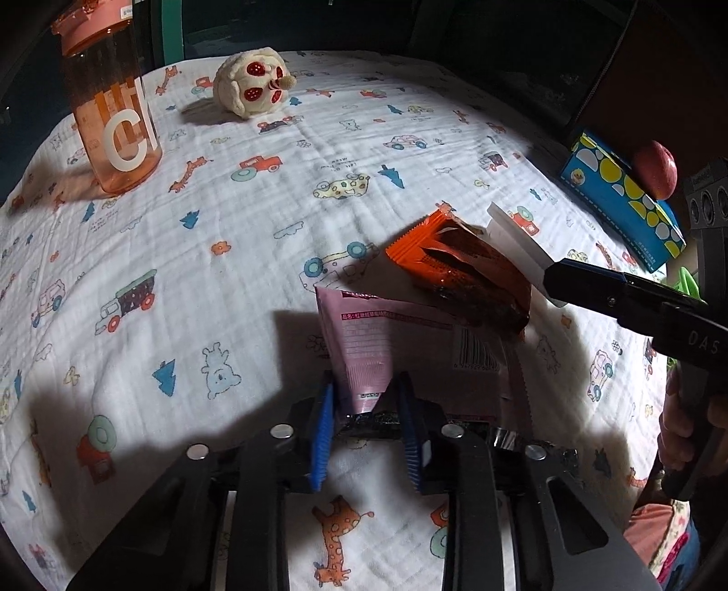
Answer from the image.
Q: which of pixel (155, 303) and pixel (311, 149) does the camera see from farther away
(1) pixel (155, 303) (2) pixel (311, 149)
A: (2) pixel (311, 149)
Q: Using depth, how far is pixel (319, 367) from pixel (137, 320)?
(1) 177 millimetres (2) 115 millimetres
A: (2) 115 millimetres
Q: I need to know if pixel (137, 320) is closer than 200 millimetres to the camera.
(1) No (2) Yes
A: (2) Yes
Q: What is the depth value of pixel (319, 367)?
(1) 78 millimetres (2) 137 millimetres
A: (2) 137 millimetres
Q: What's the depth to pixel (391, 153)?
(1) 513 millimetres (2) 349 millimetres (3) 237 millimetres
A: (3) 237 millimetres
